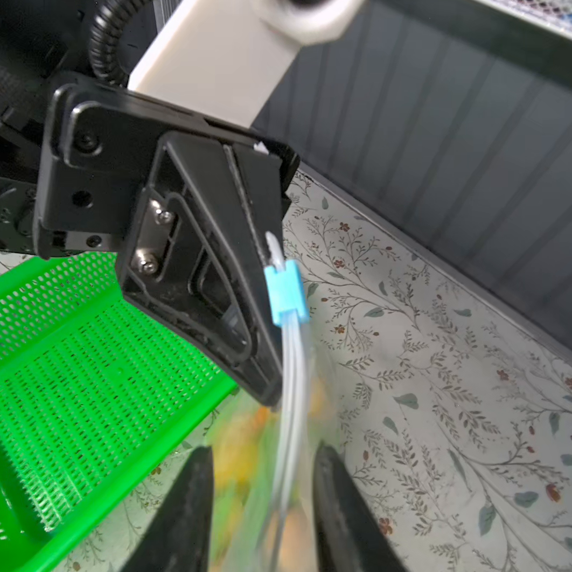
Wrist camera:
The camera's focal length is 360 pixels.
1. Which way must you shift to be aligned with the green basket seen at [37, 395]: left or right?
left
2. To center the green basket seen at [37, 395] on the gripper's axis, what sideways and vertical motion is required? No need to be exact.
26 centimeters to the left and 24 centimeters down
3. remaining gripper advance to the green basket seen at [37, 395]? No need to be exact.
26 centimeters
